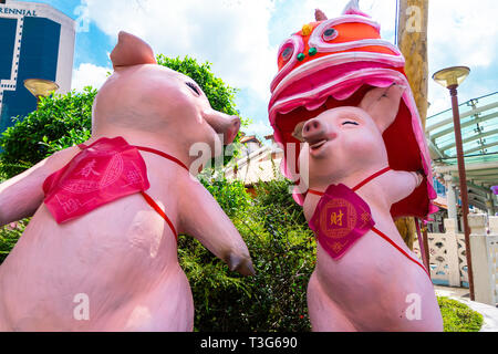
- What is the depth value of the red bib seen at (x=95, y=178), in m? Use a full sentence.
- Relative to the camera, the red bib seen at (x=95, y=178) sits at a depth of 1.462m.
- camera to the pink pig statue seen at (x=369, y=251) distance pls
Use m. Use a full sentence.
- The z-distance from the camera to the pink pig statue seen at (x=369, y=251) is 1.634m.
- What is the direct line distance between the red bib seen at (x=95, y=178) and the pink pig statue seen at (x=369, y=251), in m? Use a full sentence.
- The 3D distance between the red bib seen at (x=95, y=178) and the pink pig statue seen at (x=369, y=251) comes to 1.188m.
